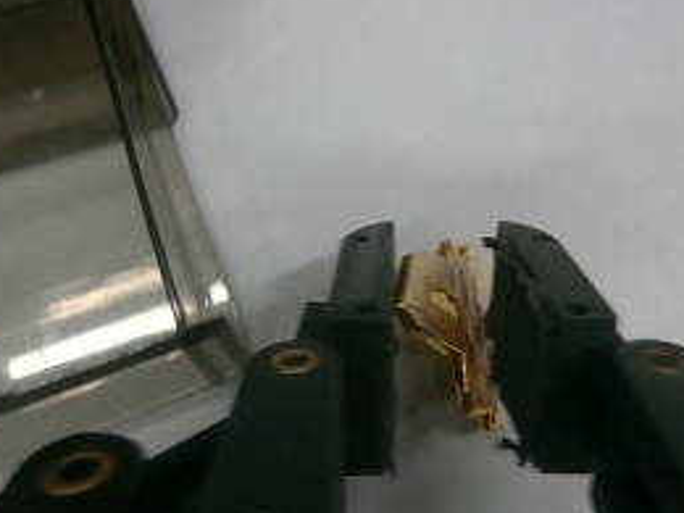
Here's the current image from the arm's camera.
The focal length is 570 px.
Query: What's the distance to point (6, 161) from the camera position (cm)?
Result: 13.8 centimeters
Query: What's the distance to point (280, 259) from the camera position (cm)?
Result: 13.0 centimeters
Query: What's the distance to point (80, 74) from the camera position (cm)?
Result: 14.3 centimeters
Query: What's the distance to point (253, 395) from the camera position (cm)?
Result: 6.5 centimeters
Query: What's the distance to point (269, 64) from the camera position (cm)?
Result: 15.6 centimeters
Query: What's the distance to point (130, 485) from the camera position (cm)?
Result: 5.8 centimeters
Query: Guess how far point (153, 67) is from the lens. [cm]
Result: 14.5 centimeters
